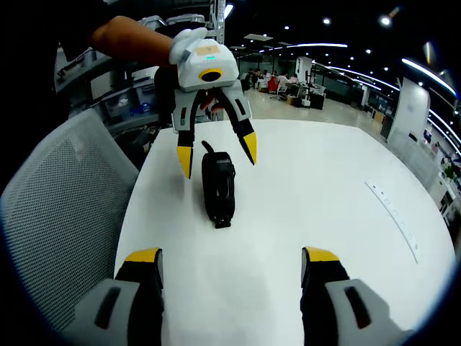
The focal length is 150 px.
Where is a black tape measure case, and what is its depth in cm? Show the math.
Position in the image: (218, 171)
Edges: (218, 152), (218, 228)
Size in the image = 228 - 152 = 76 px
True size ~ 11.3 cm
Distance from the camera = focal length * true size / size in the image = 150 * 11.3 / 76 = 22.3 cm
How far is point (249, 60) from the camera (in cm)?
484.8
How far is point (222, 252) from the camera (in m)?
0.193
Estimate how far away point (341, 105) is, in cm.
460.9
